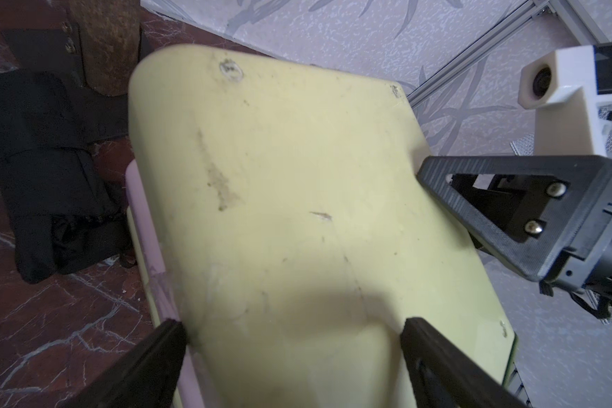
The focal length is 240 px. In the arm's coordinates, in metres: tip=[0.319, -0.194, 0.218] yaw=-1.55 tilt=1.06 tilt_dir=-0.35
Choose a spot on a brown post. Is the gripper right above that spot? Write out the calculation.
Brown post: at (104, 10)
Where the gripper would land: (293, 330)
Error right in the picture ≈ -0.136 m
Error up in the picture ≈ 0.232 m
Picture right, in the arm's axes = (cos(yaw), sin(yaw)) = (cos(-1.55), sin(-1.55)) = (0.021, -1.000)
Picture up, in the arm's axes = (-sin(yaw), cos(yaw)) = (1.000, 0.021)
Move = error right * picture right + error up * picture up = -0.136 * (0.021, -1.000) + 0.232 * (1.000, 0.021) = (0.229, 0.141) m
Target = tip + move = (0.319, -0.194) + (0.229, 0.141) = (0.548, -0.053) m
Length of the move = sqrt(0.229^2 + 0.141^2) = 0.269 m
Lined up (within 0.02 m)? 0.269 >= 0.02, so no
